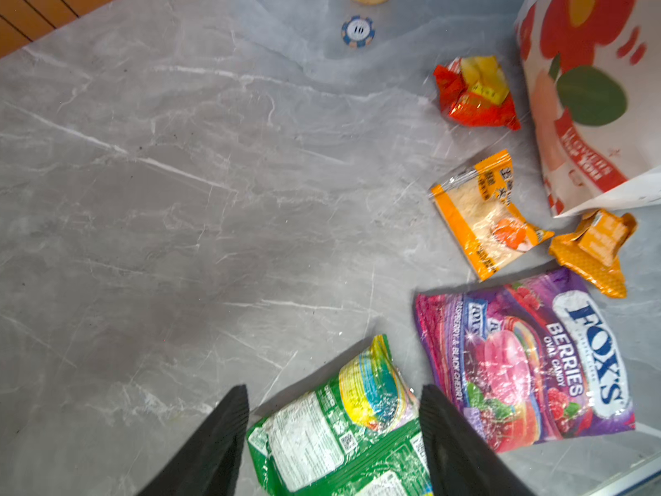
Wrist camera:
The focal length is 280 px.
How far in front of the end effector tip, along its axis, is the purple packet @ (519, 343)? Answer in centimeters.
Answer:
10.3
Tell me the sideways distance I'd have to cover to line up with the poker chip @ (357, 29). Answer in centimeters.
Answer:
right 3.2
From the wrist camera, does the purple packet @ (519, 343) show up left or right of the gripper?
Answer:
right
Tell me the end-effector-frame translation to the green packet @ (340, 443). Answer in centimeters.
Answer:
right 0.7, down 15.4 and forward 7.5
Given the gripper's current pointing direction, how far ahead of the fingertips is the poker chip @ (357, 29)? Answer in centimeters.
Answer:
34.5
